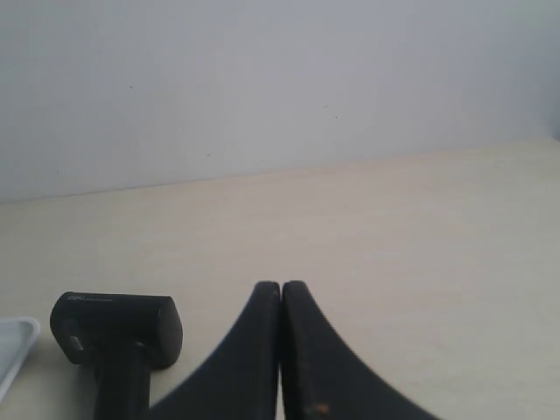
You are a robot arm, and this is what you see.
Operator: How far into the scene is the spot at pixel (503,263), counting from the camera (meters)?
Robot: 0.442 m
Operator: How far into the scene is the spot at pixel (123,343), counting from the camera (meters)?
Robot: 0.340 m
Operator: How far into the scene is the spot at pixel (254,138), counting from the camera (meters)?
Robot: 0.682 m
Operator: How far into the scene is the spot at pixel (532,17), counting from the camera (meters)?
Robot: 0.601 m
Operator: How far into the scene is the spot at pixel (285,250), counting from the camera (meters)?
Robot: 0.506 m
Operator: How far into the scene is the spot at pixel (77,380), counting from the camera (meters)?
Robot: 0.370 m
